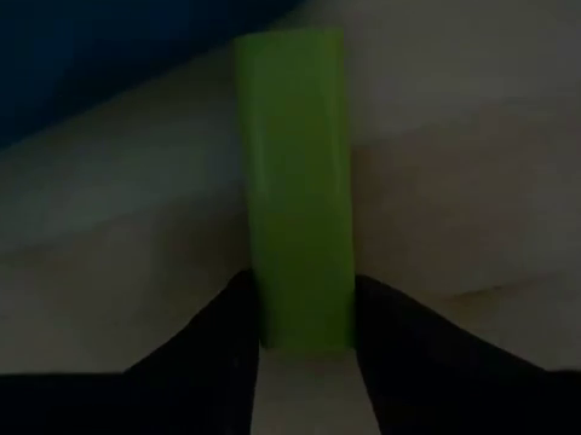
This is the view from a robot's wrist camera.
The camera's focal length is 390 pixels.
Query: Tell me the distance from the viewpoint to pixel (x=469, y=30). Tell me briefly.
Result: The distance from the camera to pixel (x=469, y=30) is 108 millimeters.
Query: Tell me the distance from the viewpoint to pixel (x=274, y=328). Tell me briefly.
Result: The distance from the camera to pixel (x=274, y=328) is 99 millimeters.
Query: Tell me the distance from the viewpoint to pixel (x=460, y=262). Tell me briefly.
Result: The distance from the camera to pixel (x=460, y=262) is 118 millimeters.
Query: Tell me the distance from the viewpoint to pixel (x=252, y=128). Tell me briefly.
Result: The distance from the camera to pixel (x=252, y=128) is 93 millimeters.
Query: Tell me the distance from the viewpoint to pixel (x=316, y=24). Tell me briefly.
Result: The distance from the camera to pixel (x=316, y=24) is 109 millimeters.
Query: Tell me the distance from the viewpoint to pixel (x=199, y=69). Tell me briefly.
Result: The distance from the camera to pixel (x=199, y=69) is 112 millimeters.
